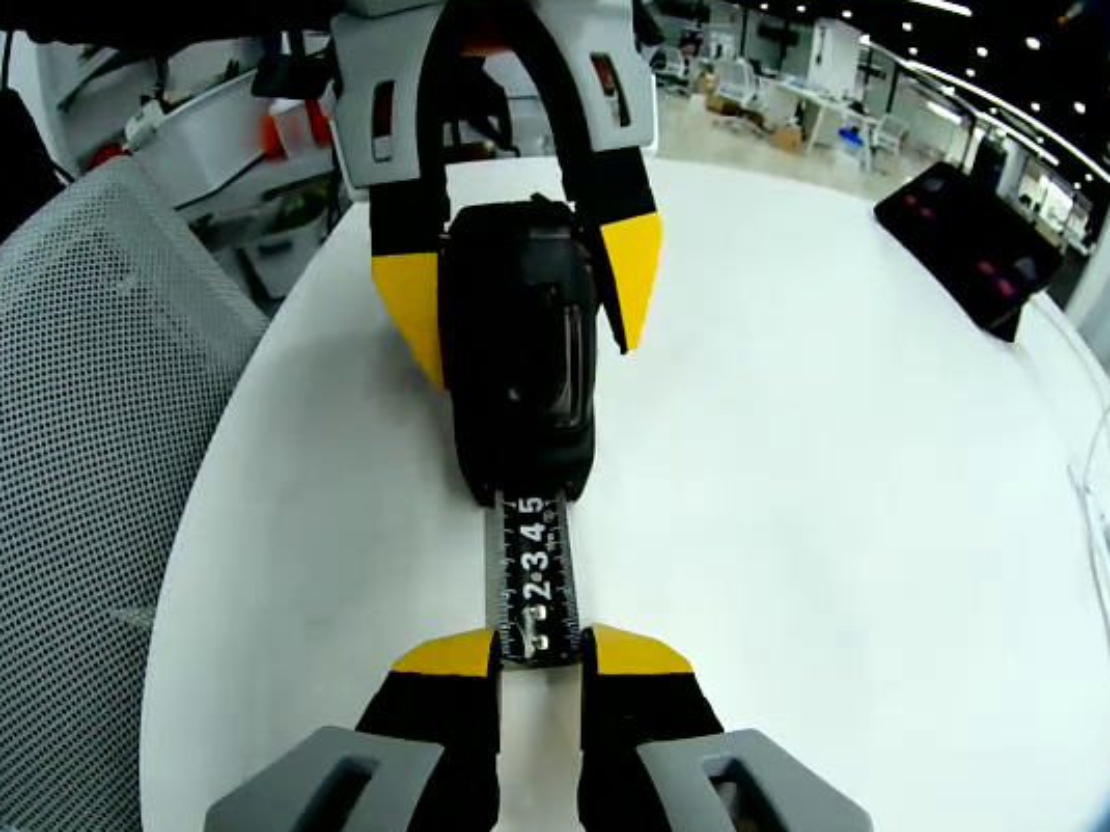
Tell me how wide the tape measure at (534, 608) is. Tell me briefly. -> 2.5 cm
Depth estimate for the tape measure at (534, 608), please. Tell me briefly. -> The depth is 11.8 cm.
